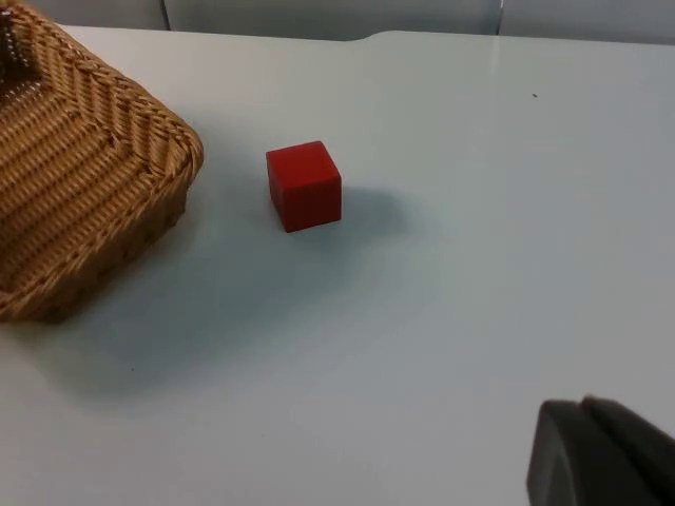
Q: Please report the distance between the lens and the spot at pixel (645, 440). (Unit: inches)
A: 4.0
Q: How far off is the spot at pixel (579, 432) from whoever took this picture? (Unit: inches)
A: 4.0
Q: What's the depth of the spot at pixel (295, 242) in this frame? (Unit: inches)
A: 20.8
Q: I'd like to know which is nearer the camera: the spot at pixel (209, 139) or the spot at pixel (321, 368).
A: spot at pixel (321, 368)
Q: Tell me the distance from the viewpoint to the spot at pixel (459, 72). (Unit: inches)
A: 27.4
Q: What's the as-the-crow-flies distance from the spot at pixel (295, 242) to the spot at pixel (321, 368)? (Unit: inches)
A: 4.9
